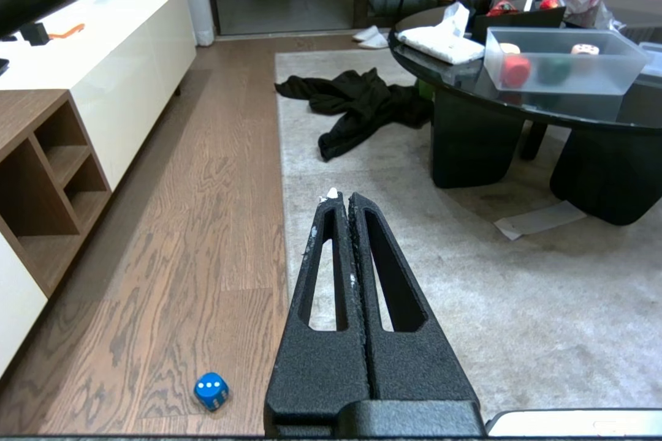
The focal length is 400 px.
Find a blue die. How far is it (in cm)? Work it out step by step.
Position in the image: (212, 391)
Edges: (199, 378), (224, 403)
Apparent size = √((224 − 199)² + (403 − 378)²) = 35 px
True size ≈ 6.8 cm
Depth = focal length × true size / apparent size = 400 × 6.8 / 35 = 77.7 cm
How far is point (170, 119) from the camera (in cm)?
165.9
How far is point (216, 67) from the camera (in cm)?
210.3
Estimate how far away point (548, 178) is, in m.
1.273
